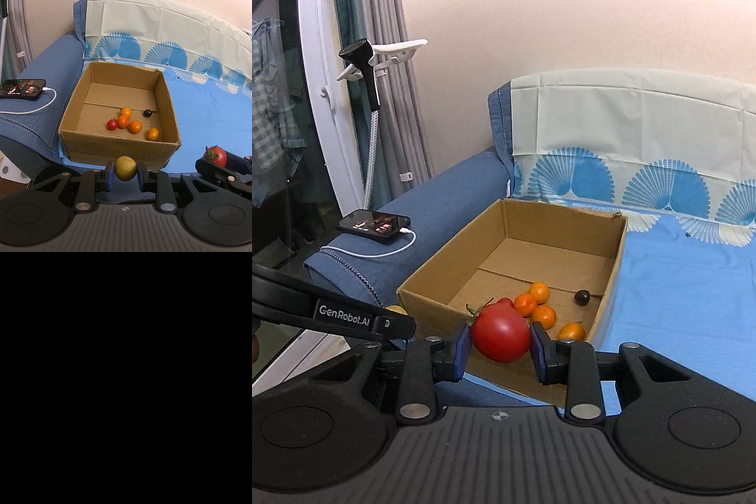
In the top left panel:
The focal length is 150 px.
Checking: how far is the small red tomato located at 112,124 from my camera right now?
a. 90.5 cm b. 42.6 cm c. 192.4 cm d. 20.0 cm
b
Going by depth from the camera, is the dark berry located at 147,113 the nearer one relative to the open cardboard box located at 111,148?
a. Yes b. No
b
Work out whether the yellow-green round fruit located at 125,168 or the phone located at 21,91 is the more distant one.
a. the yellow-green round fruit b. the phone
b
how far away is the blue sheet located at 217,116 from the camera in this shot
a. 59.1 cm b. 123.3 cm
a
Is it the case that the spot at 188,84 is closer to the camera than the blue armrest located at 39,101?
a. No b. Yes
a
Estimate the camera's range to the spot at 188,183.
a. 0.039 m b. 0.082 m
b
